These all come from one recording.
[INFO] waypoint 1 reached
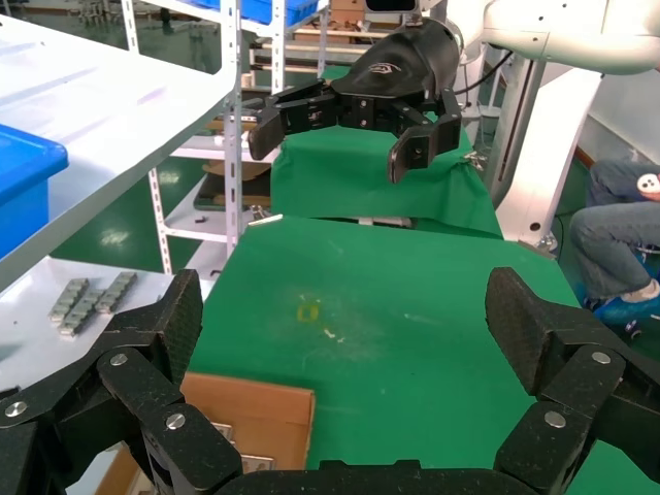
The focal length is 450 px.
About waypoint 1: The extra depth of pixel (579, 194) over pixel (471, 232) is 1895 millimeters.
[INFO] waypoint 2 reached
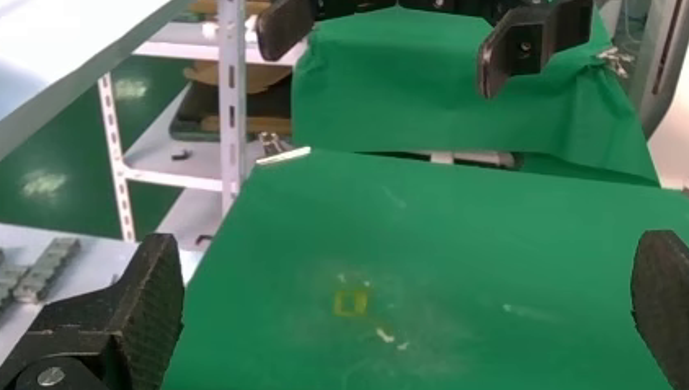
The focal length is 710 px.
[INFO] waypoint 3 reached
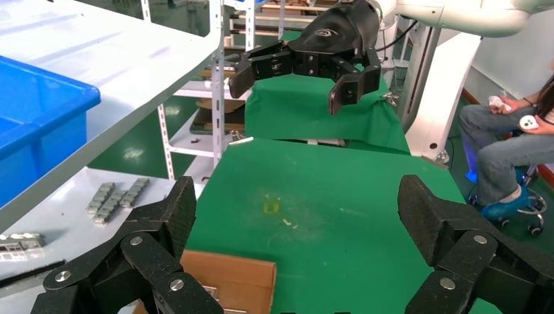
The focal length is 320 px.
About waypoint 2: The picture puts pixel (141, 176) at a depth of 1878 millimeters.
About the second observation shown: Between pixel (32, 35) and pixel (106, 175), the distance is 1974 millimeters.
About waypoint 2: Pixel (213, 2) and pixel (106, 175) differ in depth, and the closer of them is pixel (213, 2).
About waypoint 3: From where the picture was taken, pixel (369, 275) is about 576 millimeters away.
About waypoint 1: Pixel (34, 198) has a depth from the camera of 316 millimeters.
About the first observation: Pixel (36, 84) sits 626 millimeters from the camera.
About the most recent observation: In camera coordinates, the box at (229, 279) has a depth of 529 millimeters.
